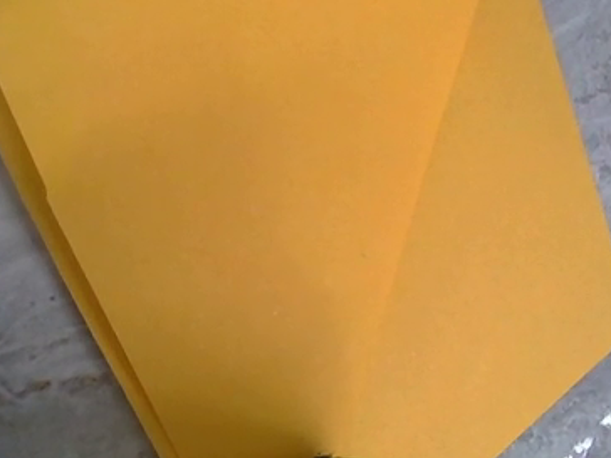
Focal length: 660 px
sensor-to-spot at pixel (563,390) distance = 12.2cm
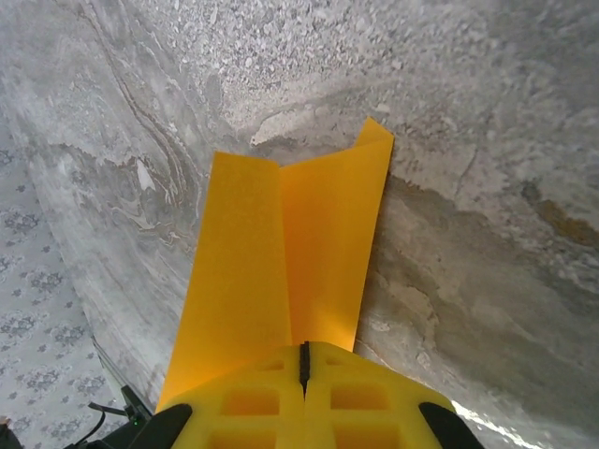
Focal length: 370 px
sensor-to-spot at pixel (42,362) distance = 67.7cm
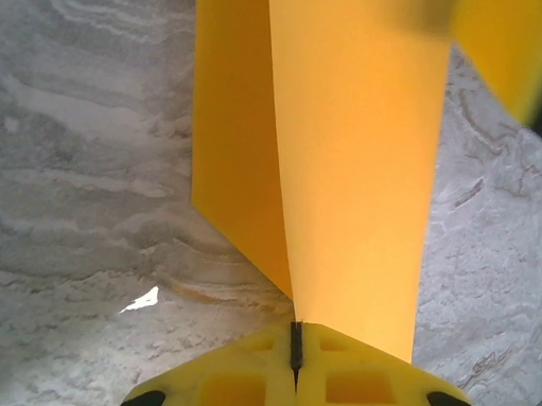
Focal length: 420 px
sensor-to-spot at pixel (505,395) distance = 28.4cm
